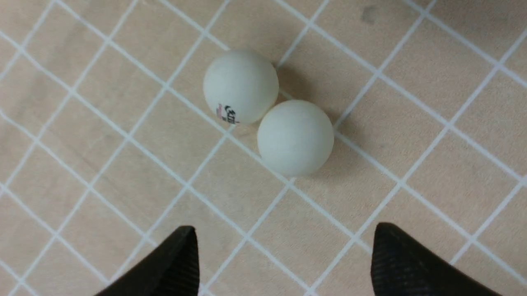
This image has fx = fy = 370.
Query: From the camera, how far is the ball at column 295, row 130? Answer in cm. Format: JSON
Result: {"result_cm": 18}
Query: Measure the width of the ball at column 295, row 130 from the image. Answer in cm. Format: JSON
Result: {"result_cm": 4}
